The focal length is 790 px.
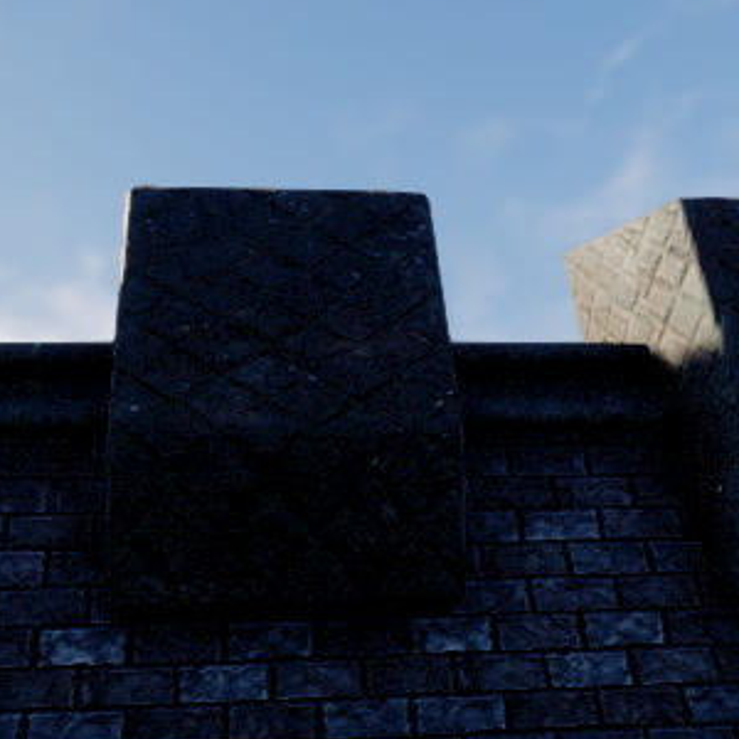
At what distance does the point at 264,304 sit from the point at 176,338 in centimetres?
39

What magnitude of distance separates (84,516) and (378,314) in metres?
1.50

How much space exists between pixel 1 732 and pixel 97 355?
1.61m

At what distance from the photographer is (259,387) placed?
3.06 metres

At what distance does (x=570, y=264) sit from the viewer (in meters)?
5.02

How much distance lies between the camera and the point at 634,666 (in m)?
3.35

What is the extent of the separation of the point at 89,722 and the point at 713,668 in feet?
8.31

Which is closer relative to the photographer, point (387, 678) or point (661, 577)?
point (387, 678)

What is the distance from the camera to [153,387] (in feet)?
9.82

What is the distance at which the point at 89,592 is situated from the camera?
3.11 meters

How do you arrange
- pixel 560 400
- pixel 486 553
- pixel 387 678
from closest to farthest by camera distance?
pixel 387 678
pixel 486 553
pixel 560 400

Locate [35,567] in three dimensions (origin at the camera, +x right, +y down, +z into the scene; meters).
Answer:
(-1.37, 0.81, 3.12)

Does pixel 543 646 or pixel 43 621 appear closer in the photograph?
pixel 43 621

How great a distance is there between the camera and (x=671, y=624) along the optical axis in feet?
11.3

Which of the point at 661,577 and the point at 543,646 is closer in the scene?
the point at 543,646

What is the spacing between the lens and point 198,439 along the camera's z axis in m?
2.95

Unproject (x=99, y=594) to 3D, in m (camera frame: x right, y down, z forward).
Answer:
(-1.10, 0.92, 3.11)

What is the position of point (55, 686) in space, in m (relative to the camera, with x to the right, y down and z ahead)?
(-1.21, 1.22, 2.94)

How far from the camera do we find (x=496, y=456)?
3.67 metres

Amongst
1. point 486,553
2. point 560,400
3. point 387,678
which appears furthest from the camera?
point 560,400

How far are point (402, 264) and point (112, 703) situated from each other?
212 cm

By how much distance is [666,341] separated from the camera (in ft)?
12.9

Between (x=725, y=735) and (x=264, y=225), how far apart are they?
2.82 meters
